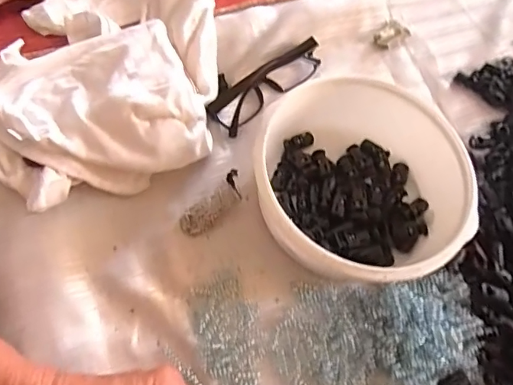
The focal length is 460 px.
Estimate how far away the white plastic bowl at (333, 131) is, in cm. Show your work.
Edges: (254, 179), (477, 179)
True span ≈ 18.1 cm
Span in pixels = 477 - 254 = 223 px
Distance = focal length · true span / span in pixels = 460 · 18.1 / 223 = 37.3 cm
